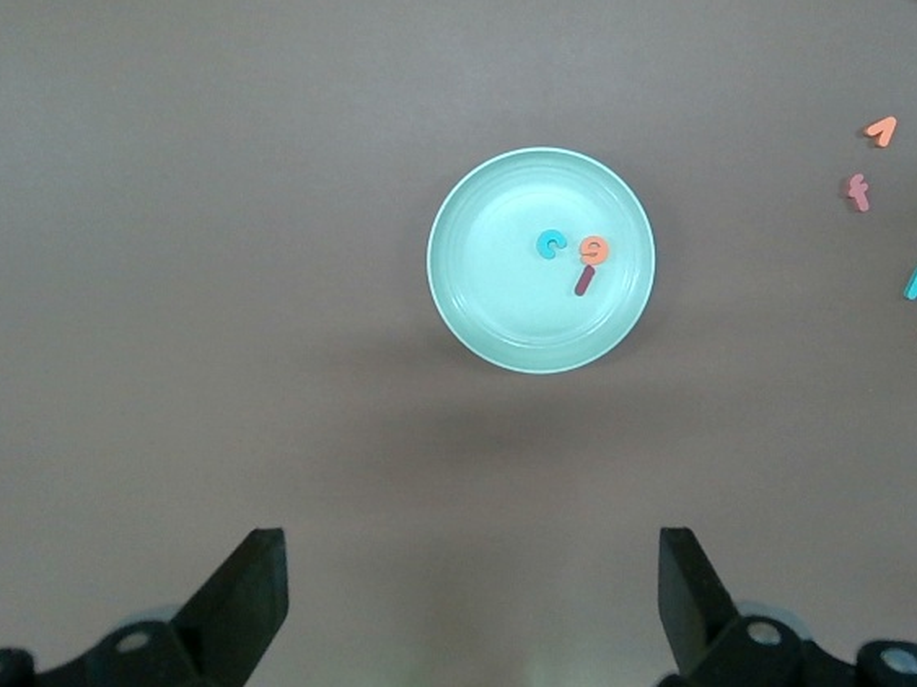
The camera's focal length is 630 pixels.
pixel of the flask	not found
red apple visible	false
